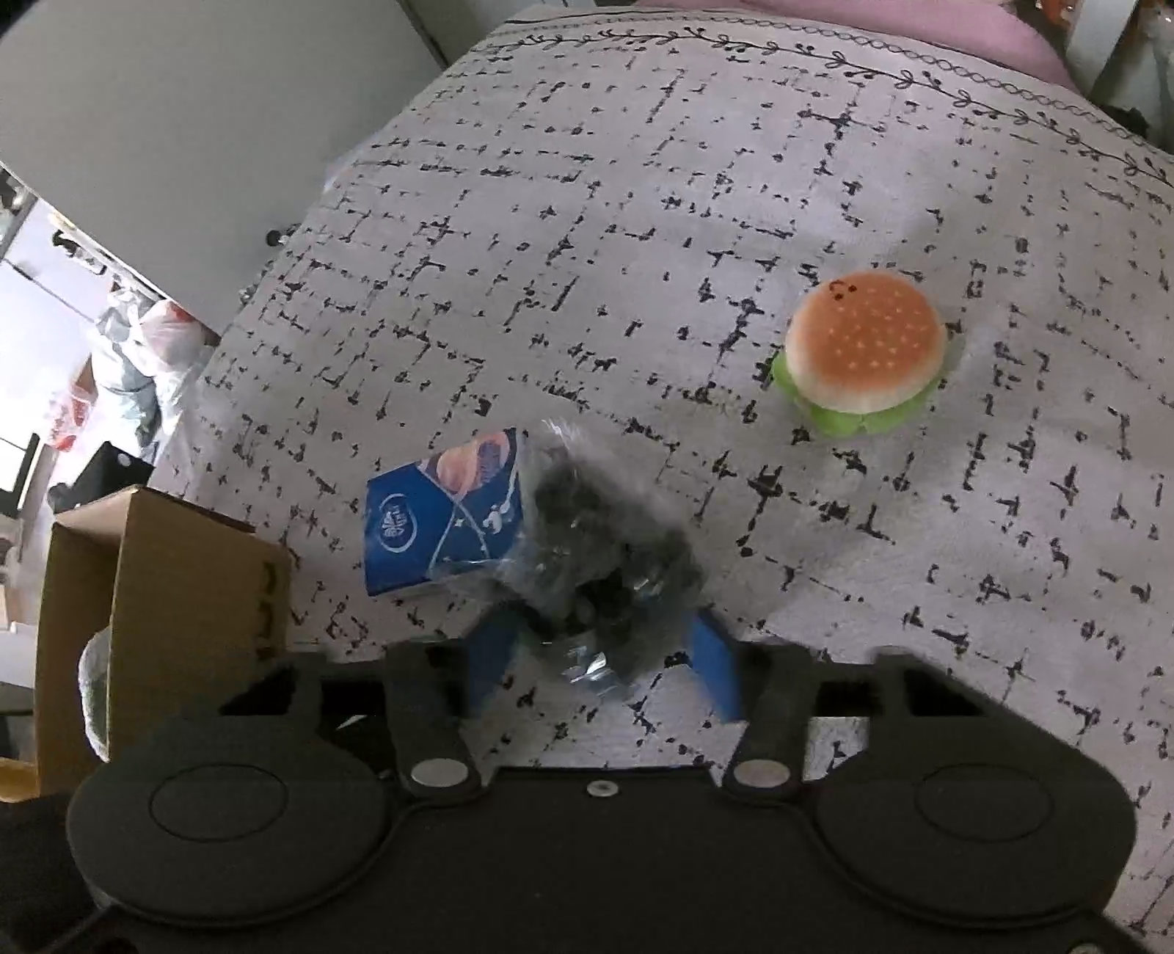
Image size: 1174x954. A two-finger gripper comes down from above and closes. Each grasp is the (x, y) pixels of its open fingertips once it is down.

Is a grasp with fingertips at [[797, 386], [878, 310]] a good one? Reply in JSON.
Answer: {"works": false, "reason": "too_narrow"}

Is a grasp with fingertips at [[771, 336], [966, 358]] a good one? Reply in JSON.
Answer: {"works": true}

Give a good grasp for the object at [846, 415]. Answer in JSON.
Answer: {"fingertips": [[745, 361], [971, 379]]}

